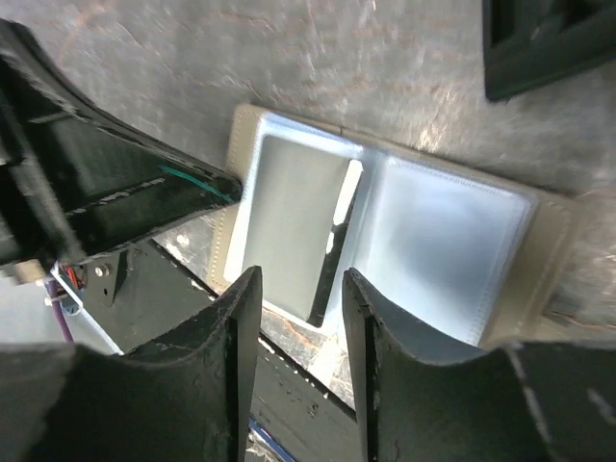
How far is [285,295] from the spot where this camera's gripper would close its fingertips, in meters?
0.051

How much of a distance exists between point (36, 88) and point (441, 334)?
16.8cm

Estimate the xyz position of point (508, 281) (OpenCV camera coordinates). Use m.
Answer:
(0.080, 0.019, 0.147)

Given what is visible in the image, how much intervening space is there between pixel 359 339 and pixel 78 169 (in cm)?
14.3

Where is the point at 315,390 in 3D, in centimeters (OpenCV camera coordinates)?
(0.5, 9.0, 21.4)

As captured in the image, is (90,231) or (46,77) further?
(90,231)

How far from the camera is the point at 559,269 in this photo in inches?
5.39

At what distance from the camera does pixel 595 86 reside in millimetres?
122

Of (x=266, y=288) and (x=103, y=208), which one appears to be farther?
(x=266, y=288)

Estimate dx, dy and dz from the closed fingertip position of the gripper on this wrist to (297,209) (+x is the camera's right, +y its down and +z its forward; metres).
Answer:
(-0.002, -0.029, 0.033)

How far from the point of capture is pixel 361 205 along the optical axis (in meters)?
0.171

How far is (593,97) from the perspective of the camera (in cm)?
12.3

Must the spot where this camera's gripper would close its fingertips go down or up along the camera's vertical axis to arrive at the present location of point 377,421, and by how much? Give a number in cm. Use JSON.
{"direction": "down", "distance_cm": 2.2}

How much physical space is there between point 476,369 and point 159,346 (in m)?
0.062

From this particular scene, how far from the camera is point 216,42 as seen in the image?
21.0 centimetres

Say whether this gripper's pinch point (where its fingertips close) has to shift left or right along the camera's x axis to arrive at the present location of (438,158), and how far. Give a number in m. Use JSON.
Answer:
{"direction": "right", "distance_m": 0.056}

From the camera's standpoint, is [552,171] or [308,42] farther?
[308,42]

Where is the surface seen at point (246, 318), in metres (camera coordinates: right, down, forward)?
(-0.016, 0.024, 0.104)

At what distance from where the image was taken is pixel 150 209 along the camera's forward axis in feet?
0.603

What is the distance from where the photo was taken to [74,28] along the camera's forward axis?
0.288 meters

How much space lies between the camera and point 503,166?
141mm

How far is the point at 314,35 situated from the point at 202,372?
0.537 ft

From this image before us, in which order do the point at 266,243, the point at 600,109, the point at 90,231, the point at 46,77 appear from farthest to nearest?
the point at 266,243 → the point at 90,231 → the point at 46,77 → the point at 600,109

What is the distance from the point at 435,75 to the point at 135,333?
0.290 meters

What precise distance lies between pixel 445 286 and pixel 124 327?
27.0 centimetres

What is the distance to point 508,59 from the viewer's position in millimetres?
100

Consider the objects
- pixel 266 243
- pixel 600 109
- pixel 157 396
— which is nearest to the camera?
pixel 157 396
